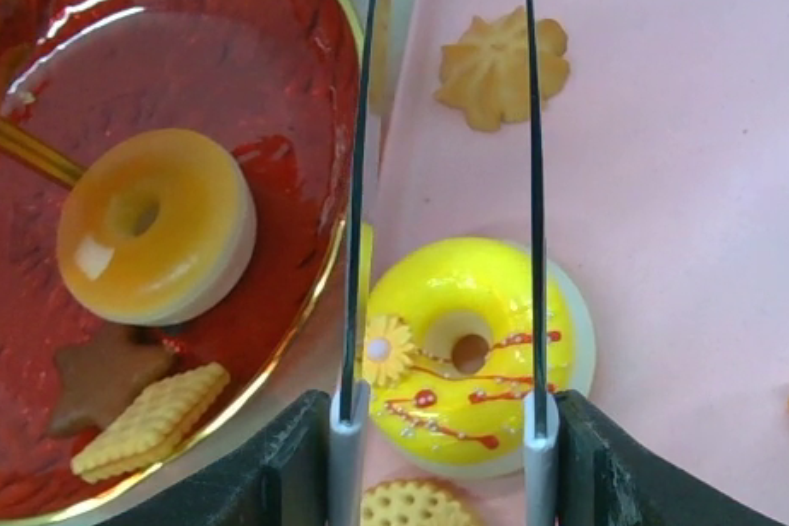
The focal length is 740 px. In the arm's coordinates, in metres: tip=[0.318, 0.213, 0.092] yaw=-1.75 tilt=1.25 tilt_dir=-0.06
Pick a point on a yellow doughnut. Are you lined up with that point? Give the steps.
Yellow doughnut: pixel (156, 221)
Where the gripper would land if it went straight down: (502, 443)
Offset right in the picture ~ -0.107 m
Offset up in the picture ~ 0.075 m
Picture right, in the arm's axes = (cos(yaw), sin(yaw)) = (cos(-1.75), sin(-1.75)) = (-0.178, -0.984)
Picture up, in the arm's axes = (-sin(yaw), cos(yaw)) = (0.984, -0.178)
Move = offset right * picture right + offset up * picture up = -0.107 * (-0.178, -0.984) + 0.075 * (0.984, -0.178) = (0.093, 0.092) m
Target = tip + move = (0.318, 0.213) + (0.093, 0.092) = (0.411, 0.305) m
Distance to move = sqrt(0.093**2 + 0.092**2) = 0.131 m
Lined up (within 0.02 m)? 0.131 >= 0.02, so no
